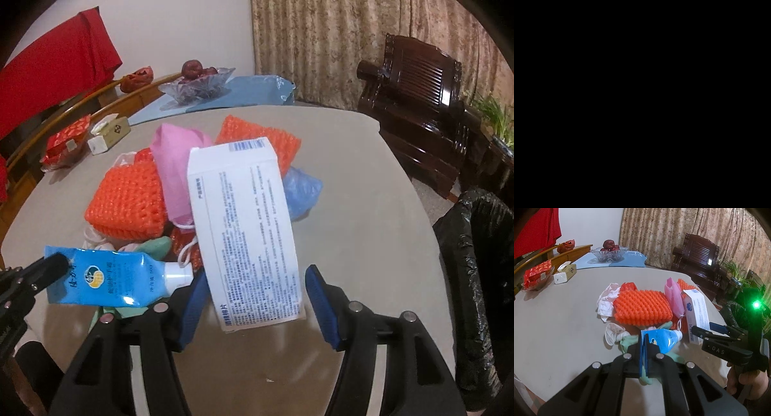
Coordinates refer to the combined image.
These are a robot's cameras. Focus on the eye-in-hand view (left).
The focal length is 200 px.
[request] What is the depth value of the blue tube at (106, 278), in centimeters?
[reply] 11.1 centimeters
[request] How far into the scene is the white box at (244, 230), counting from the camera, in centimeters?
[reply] 10.6 centimeters
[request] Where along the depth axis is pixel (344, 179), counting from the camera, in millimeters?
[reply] 229 millimeters
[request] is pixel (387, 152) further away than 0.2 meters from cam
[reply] yes
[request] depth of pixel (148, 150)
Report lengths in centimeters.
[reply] 20.9 centimeters
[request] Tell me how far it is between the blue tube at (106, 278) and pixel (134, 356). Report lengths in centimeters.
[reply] 7.2 centimeters
